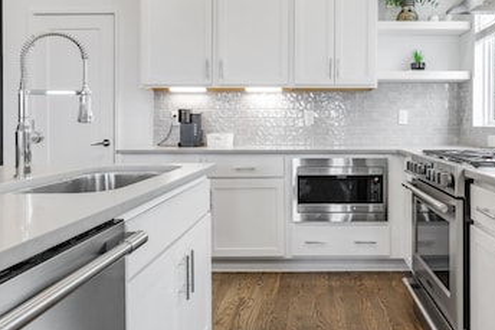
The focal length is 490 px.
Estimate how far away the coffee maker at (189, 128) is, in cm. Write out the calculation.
Edge pixels: (189, 109), (189, 147)
Real span: about 30.7 cm
Span in pixels = 147 - 109 = 38 px
Distance = focal length * real span / span in pixels = 490 * 30.7 / 38 = 395.9 cm
